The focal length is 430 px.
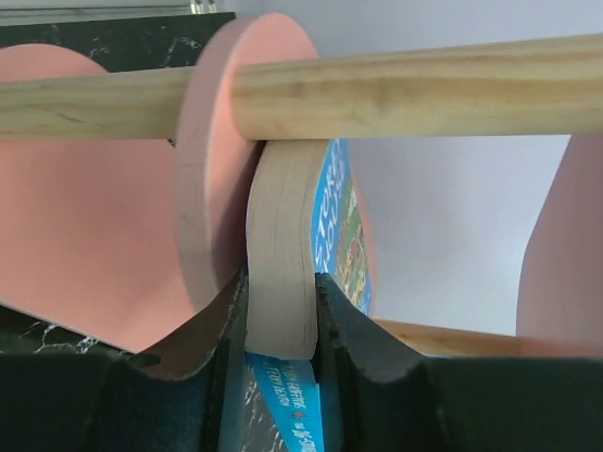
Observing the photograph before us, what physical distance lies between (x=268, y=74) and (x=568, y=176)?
22.3cm

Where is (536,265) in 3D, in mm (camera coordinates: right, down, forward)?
(197, 33, 358)

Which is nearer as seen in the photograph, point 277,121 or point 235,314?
point 235,314

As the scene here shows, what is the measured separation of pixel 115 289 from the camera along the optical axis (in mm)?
331

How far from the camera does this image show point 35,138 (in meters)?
0.209

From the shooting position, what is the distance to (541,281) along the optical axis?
1.093 ft

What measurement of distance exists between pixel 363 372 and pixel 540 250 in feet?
1.089

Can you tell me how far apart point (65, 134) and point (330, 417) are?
18.1 centimetres

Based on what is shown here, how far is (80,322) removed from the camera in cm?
30.3

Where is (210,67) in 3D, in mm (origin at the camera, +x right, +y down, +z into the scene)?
(-35, -61, 162)

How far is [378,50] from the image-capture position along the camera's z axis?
1.694ft

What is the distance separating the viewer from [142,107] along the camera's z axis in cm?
17.8

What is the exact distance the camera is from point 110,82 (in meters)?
0.186

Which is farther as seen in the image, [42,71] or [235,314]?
[42,71]

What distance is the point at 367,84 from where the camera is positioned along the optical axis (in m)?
0.144

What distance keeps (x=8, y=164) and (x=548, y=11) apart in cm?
50.9

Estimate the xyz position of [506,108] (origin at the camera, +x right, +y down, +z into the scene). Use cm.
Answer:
(6.3, -3.6, 13.1)

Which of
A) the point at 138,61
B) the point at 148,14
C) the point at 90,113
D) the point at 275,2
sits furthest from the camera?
the point at 275,2

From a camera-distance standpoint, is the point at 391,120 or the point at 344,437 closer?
the point at 344,437

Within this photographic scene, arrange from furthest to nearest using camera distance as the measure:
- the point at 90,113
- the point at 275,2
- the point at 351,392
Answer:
the point at 275,2
the point at 90,113
the point at 351,392

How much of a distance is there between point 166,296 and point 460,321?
45.1cm

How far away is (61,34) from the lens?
314 millimetres
